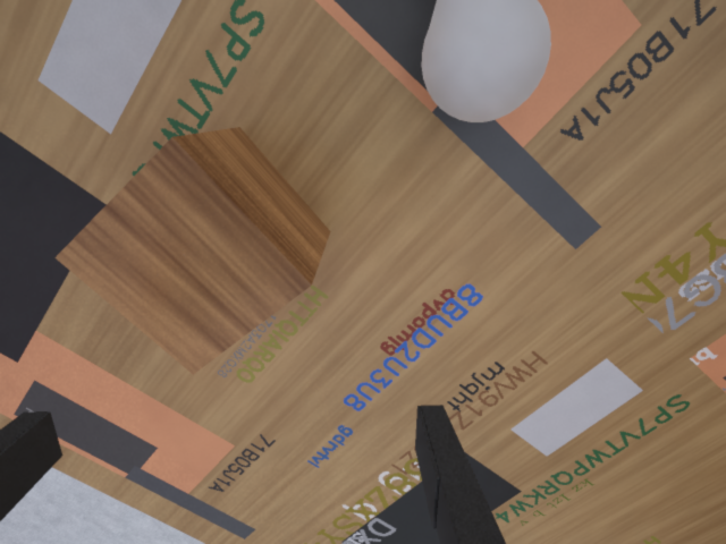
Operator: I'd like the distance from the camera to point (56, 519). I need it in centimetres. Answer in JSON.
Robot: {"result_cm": 120.0}
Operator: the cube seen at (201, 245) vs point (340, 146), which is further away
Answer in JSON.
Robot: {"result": "point (340, 146)"}
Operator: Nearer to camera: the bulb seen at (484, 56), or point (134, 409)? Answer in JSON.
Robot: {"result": "bulb seen at (484, 56)"}
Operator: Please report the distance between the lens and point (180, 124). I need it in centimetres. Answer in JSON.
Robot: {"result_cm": 13.5}
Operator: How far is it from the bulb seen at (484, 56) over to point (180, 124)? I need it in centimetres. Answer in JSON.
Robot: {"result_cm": 10.2}
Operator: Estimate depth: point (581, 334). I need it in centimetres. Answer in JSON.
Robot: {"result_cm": 16.4}
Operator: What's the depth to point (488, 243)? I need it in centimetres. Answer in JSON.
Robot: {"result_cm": 14.9}
